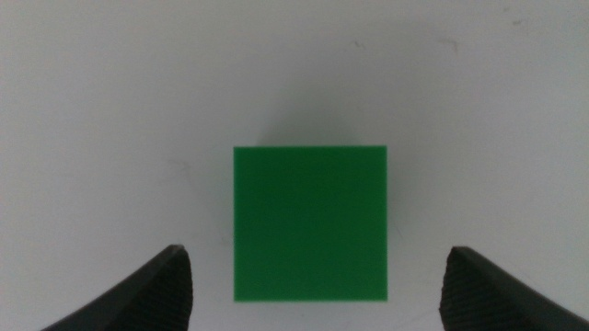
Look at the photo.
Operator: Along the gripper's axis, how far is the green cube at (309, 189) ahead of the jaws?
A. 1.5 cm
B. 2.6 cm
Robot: B
